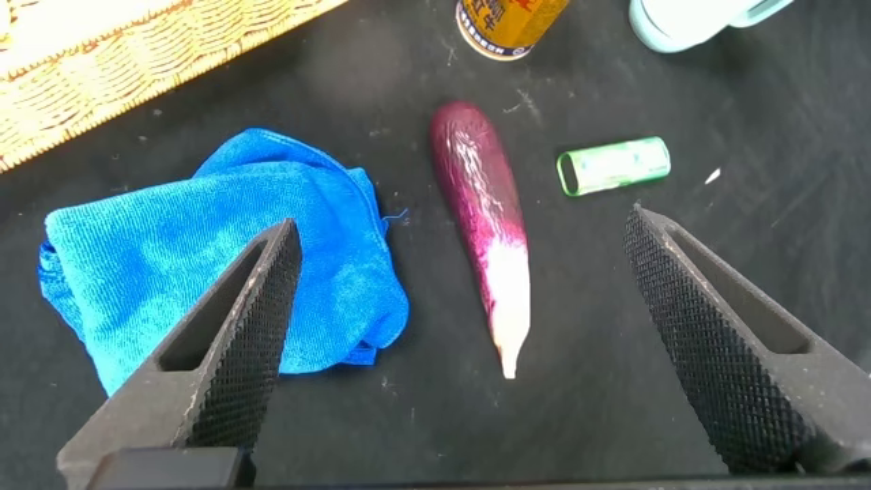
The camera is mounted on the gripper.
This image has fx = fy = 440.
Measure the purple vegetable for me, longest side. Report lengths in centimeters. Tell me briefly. 14.9 centimeters or so.
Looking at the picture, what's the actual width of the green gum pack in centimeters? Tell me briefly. 3.1 centimeters or so.
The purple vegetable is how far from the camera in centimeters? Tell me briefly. Roughly 25.8 centimeters from the viewpoint.
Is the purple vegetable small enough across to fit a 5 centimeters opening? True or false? True.
